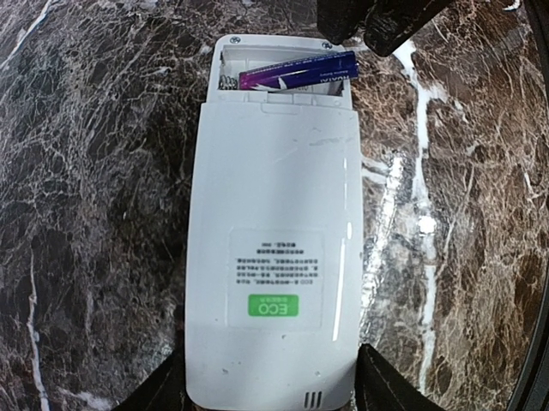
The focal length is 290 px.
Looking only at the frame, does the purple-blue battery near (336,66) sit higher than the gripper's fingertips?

yes

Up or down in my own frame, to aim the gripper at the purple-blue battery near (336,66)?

up

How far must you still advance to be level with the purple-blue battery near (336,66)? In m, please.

roughly 0.040m

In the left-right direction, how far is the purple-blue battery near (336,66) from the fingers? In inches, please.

0.8in to the right

